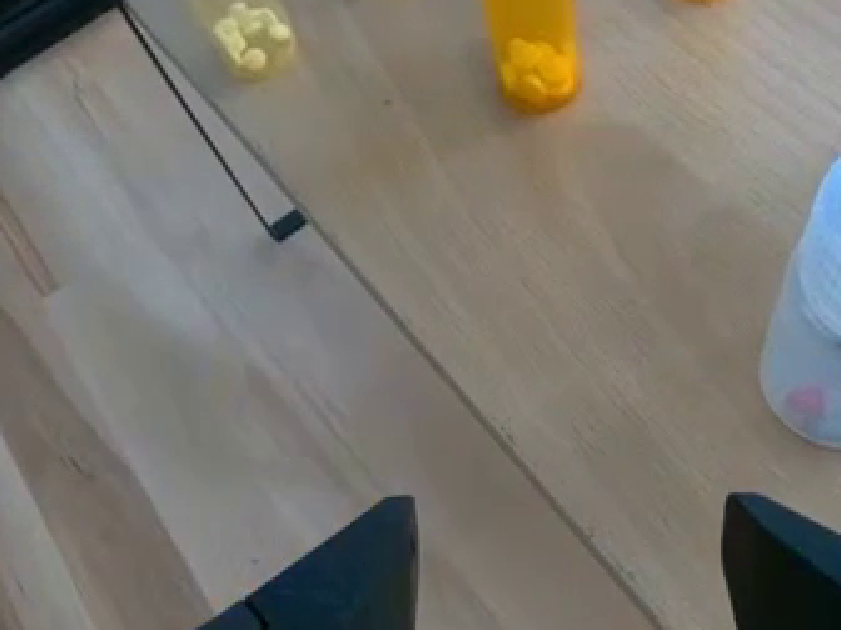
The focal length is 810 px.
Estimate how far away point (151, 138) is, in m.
0.447
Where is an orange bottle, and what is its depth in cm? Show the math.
Location: (529, 18)
Edges: (485, 26), (575, 21)
Size in the image = √((575 - 485)² + (26 - 21)²) = 90 px
True size ≈ 2.2 cm
Depth = focal length · true size / size in the image = 810 · 2.2 / 90 = 19.8 cm
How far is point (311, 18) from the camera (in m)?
0.250
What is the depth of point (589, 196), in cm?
20.5
